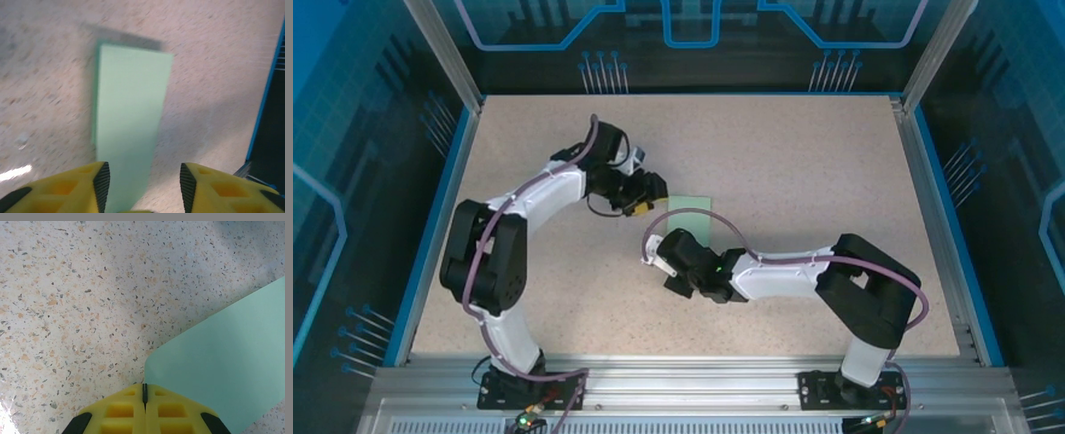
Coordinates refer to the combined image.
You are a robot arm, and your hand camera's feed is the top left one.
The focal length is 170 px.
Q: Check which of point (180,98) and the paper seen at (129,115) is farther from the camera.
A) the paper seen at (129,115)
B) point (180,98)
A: B)
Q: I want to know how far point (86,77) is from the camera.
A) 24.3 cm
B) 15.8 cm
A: B)
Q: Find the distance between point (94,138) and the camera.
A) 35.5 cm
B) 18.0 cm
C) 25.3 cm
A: B)
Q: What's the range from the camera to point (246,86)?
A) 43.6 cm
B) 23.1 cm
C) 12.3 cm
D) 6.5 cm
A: A)
